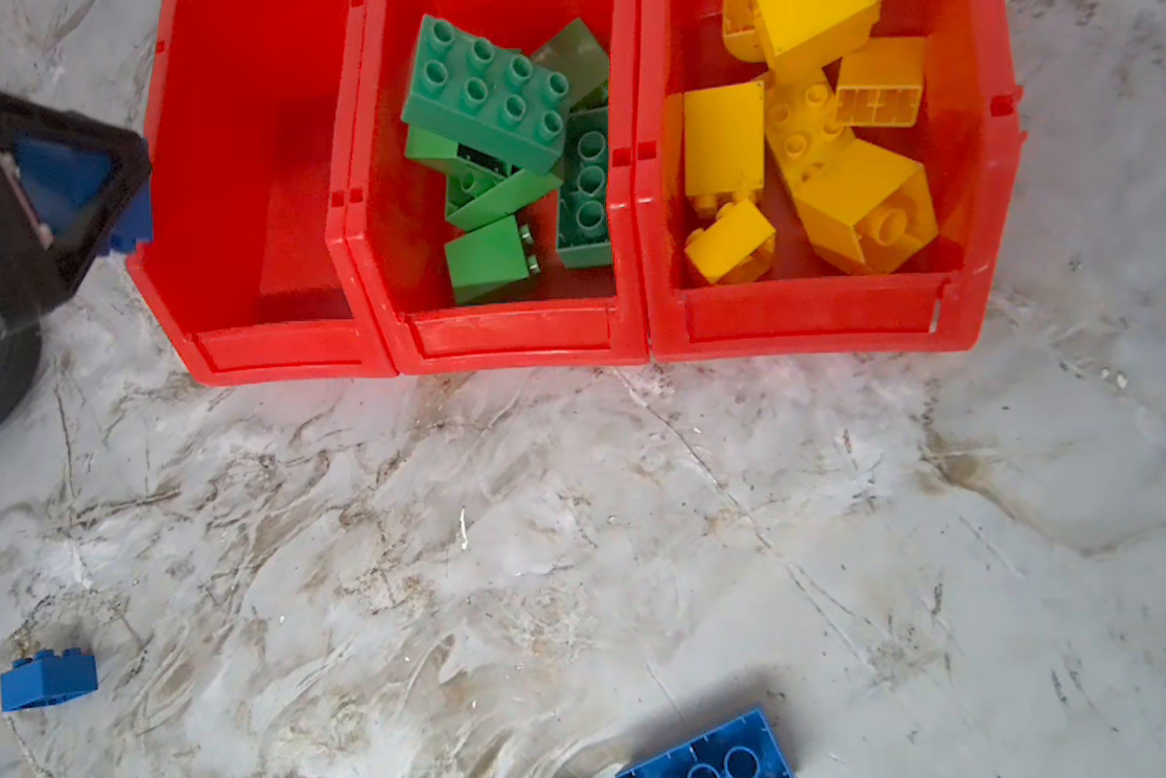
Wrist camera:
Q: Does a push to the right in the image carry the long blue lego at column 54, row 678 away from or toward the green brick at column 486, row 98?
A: toward
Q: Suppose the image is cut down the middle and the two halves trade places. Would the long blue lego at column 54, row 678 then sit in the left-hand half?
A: no
